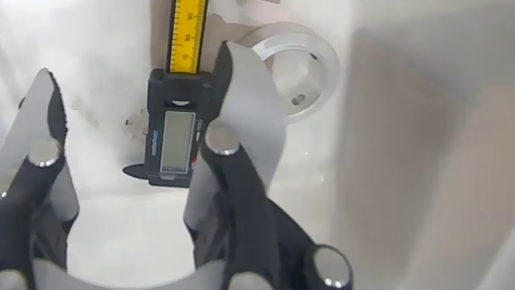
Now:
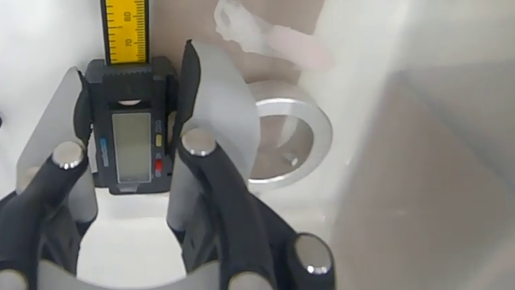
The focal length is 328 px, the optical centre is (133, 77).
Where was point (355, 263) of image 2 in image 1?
[357, 215]
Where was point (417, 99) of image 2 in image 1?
[377, 48]
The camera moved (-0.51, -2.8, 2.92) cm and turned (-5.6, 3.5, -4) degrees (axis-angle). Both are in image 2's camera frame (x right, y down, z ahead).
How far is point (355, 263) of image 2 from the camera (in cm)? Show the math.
Same point in image 1: (357, 215)
Lens distortion: too large to triangulate
Depth: about 15.9 cm
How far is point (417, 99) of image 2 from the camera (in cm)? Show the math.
Same point in image 1: (377, 48)
Lens distortion: too large to triangulate
Depth: about 11.8 cm
